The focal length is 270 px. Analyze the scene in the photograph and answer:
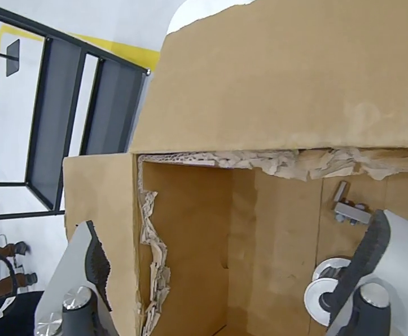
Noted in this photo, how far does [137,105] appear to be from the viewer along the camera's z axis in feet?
4.614

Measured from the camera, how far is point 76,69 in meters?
1.186

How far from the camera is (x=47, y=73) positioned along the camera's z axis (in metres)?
1.319

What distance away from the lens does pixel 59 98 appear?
4.099 ft

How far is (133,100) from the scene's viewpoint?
4.588 ft

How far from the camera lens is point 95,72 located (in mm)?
1551

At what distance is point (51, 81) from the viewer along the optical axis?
1.295 meters
